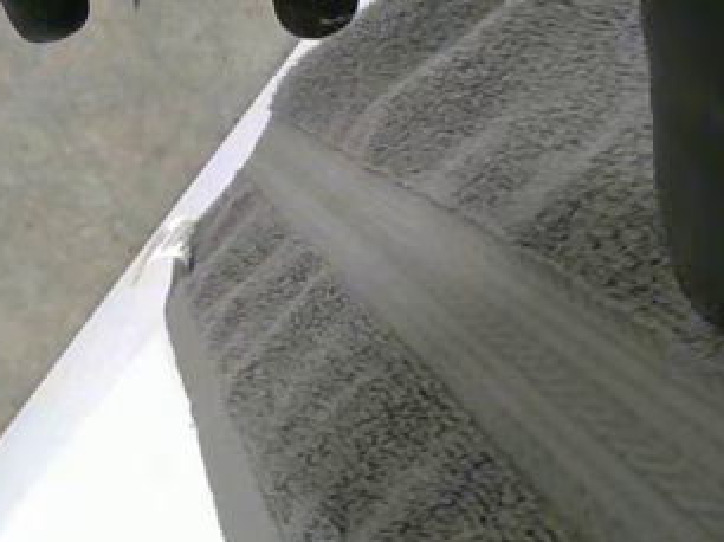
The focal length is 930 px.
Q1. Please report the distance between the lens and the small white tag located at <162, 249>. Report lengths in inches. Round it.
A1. Close to 22 inches.

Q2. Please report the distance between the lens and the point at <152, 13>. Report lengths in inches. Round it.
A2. Close to 23 inches.

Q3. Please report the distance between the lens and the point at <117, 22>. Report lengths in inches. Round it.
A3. Close to 23 inches.

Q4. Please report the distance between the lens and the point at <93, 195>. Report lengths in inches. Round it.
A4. Close to 23 inches.

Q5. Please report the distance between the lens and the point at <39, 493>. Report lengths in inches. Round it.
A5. Close to 18 inches.

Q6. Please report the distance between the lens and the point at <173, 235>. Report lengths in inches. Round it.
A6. Close to 22 inches.

